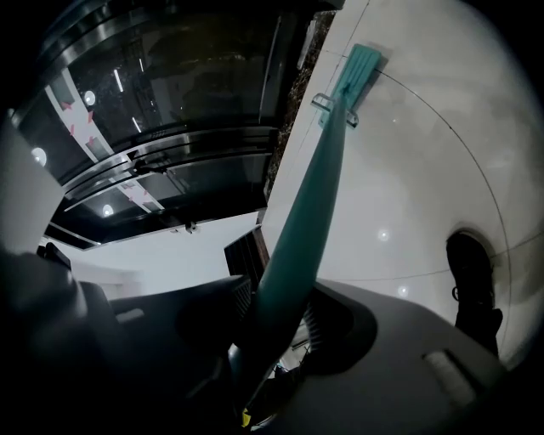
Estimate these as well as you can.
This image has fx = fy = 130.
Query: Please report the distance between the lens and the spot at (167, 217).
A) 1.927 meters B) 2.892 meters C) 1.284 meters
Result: C)
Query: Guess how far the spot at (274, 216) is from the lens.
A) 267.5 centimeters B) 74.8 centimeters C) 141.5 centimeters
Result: C)
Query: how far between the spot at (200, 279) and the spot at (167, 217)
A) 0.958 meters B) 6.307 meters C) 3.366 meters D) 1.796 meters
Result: D)
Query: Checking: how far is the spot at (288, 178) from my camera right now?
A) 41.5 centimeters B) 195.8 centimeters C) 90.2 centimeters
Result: C)
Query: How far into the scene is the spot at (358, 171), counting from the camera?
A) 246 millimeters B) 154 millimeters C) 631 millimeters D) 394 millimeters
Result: D)
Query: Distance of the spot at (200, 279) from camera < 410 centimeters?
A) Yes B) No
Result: A)
